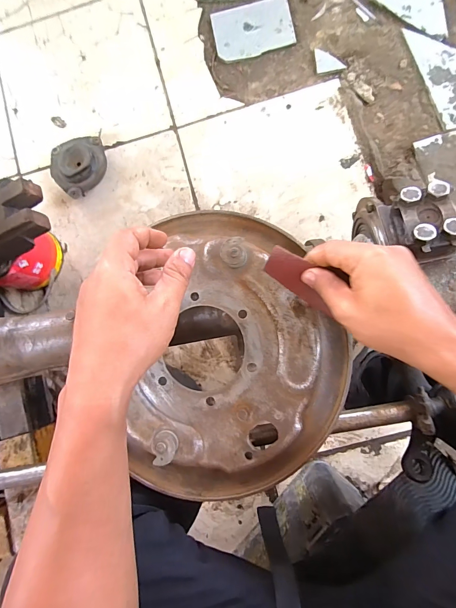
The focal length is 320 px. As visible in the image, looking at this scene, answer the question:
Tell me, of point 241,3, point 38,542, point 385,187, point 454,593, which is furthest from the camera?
point 241,3

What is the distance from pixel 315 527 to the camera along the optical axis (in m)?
0.47

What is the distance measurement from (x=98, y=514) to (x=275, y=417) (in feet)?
0.60

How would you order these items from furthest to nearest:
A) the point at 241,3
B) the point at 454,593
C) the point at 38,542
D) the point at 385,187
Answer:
the point at 241,3, the point at 385,187, the point at 454,593, the point at 38,542

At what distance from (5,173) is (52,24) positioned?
1.321 ft

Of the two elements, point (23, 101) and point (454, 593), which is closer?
point (454, 593)

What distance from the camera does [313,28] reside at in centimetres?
75.9

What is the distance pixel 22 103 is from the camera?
796 millimetres

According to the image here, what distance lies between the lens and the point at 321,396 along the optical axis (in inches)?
13.12

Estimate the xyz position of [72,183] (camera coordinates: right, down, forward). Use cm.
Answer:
(-35.5, -27.6, 72.2)

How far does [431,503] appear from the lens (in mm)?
431

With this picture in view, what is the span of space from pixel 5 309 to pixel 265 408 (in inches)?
27.53

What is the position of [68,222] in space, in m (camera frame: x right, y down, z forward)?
(-0.383, -0.195, 0.760)

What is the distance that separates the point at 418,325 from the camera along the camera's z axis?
0.22 meters

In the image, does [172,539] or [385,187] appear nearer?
[172,539]

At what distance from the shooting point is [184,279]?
25.5 cm

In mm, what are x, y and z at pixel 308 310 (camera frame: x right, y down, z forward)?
(85, 7, 332)

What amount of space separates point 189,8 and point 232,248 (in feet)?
2.68

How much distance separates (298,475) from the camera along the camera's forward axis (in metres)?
0.65

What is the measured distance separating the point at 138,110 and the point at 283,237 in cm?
64.2

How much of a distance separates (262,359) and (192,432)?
0.11 m

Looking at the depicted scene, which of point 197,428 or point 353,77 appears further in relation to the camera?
point 353,77

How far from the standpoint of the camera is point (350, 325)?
251 millimetres
